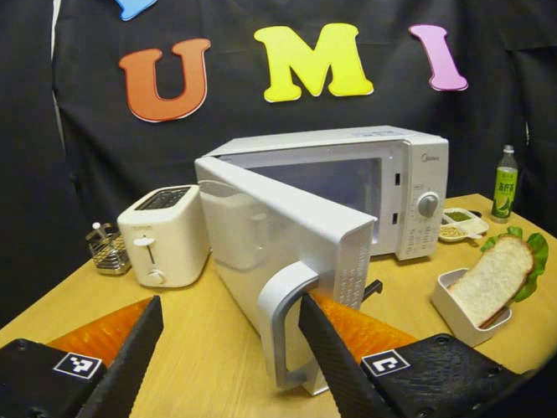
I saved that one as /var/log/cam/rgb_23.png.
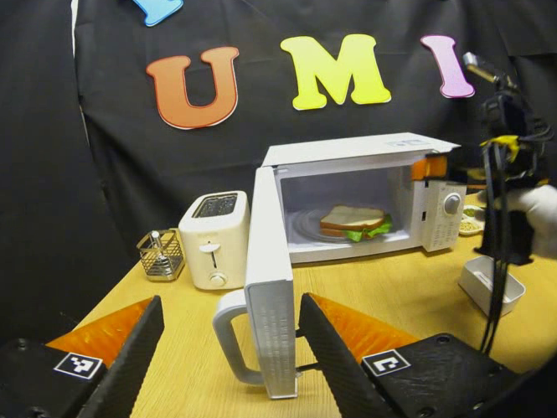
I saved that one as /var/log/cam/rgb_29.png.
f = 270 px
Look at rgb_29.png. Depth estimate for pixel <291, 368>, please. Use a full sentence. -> Looking through the camera, pixel <291, 368> is about 19.7cm away.
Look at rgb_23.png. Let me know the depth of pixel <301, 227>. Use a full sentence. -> Seen from the camera, pixel <301, 227> lies at a depth of 15.8cm.
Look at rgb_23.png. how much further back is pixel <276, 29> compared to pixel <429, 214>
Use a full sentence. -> The camera's distance to pixel <276, 29> is greater than its distance to pixel <429, 214> by 25.9cm.
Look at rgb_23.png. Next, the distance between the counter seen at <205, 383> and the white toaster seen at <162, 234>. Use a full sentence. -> The segment joining the counter seen at <205, 383> and the white toaster seen at <162, 234> has a length of 27.3cm.
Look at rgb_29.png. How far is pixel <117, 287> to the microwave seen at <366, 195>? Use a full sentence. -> The estimated distance from the microwave seen at <366, 195> to pixel <117, 287> is 65.9cm.
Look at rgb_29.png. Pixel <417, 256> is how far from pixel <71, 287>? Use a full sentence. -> A straight line from pixel <71, 287> to pixel <417, 256> would be 98.7cm long.
